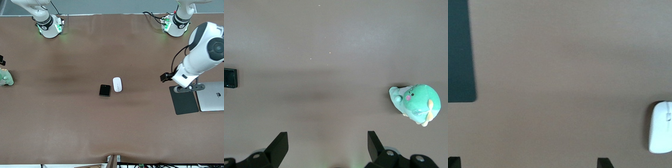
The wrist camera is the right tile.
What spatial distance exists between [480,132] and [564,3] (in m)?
0.30

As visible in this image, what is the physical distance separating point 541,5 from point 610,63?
0.17 meters

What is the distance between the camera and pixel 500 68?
0.43m

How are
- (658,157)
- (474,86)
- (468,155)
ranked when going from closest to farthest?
(474,86)
(468,155)
(658,157)

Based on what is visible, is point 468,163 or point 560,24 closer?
point 560,24

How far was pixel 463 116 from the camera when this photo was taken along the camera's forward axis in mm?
443

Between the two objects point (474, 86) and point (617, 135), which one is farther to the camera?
point (617, 135)

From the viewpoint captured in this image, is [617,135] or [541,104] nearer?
[541,104]

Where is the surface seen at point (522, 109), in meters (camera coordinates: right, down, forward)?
(-0.074, 0.051, 0.452)

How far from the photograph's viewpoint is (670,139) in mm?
476

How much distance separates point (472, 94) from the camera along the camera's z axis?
0.43 m

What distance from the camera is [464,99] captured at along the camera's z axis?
0.43 meters

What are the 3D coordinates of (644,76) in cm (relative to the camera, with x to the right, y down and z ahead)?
(16.4, -1.6, 45.9)

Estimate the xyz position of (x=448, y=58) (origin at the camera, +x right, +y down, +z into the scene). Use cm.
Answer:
(-20.6, -4.8, 41.0)

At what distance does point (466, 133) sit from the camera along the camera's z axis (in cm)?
45.2

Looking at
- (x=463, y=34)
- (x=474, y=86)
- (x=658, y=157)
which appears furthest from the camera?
(x=658, y=157)

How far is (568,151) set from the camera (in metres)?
0.48

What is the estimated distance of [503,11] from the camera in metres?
0.40

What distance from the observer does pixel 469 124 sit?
1.468 feet

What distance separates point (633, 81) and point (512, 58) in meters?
0.24

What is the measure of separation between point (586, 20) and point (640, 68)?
5.55 inches

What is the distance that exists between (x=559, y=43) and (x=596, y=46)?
6.9cm

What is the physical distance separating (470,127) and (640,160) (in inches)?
14.37
